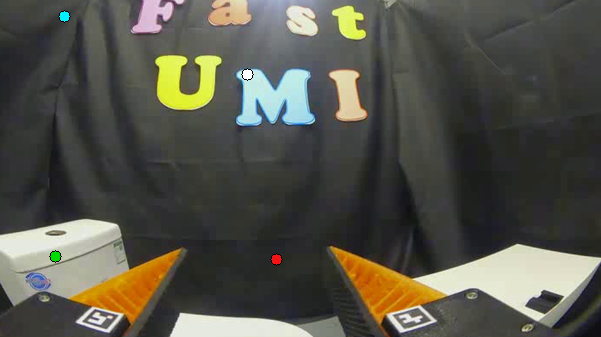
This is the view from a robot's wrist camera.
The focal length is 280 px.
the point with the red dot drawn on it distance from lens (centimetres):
111.8
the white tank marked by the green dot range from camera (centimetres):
32.5
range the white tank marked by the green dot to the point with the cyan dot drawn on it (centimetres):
146.2
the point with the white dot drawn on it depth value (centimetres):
120.2
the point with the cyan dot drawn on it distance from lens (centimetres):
86.9
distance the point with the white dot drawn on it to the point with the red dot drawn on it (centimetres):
94.6
